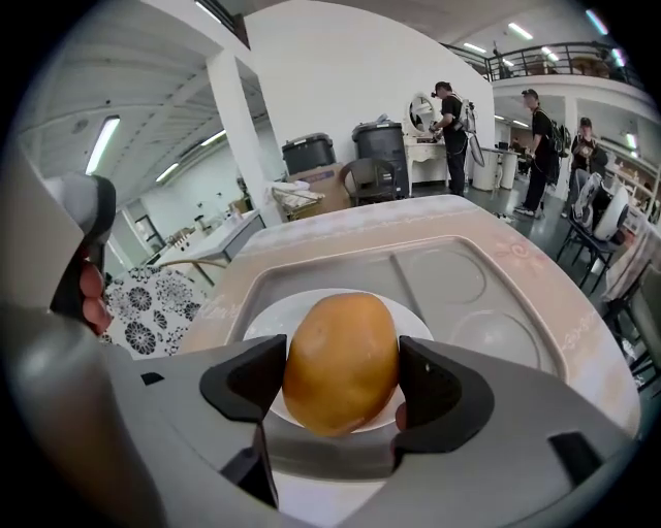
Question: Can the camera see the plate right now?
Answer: yes

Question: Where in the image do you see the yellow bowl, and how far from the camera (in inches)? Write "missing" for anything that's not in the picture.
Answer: missing

